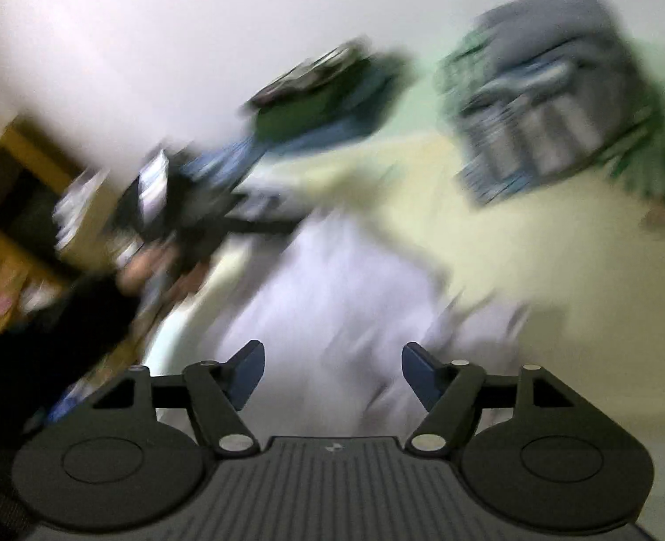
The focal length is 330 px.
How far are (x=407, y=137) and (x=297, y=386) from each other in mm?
216

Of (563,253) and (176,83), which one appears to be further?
(176,83)

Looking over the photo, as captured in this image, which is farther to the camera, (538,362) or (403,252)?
(403,252)

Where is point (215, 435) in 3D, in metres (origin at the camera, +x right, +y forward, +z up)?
(-0.024, 0.059, -0.034)

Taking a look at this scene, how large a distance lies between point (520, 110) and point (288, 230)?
0.207 metres

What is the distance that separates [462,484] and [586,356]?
148mm

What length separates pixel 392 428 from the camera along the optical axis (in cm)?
16.1

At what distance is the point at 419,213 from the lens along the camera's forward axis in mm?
226

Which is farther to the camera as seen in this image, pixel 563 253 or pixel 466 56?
pixel 466 56

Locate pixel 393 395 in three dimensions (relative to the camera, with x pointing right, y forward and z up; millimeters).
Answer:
(33, 170, -69)

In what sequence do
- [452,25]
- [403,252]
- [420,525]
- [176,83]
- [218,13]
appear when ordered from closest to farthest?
[420,525], [403,252], [452,25], [218,13], [176,83]

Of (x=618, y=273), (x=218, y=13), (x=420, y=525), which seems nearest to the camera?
(x=420, y=525)

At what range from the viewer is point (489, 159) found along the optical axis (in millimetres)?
207

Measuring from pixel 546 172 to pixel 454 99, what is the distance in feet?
0.356

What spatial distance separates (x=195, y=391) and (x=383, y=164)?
23.3cm

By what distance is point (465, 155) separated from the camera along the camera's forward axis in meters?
0.227

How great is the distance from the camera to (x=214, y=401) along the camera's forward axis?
0.072 metres

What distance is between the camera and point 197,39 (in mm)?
581

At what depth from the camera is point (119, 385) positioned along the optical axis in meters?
0.073

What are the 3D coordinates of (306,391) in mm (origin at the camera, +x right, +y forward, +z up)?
(-16, 194, -75)

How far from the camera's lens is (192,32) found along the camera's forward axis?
56.9 cm

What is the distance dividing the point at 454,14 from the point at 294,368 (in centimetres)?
43.0

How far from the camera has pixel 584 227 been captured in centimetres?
16.3
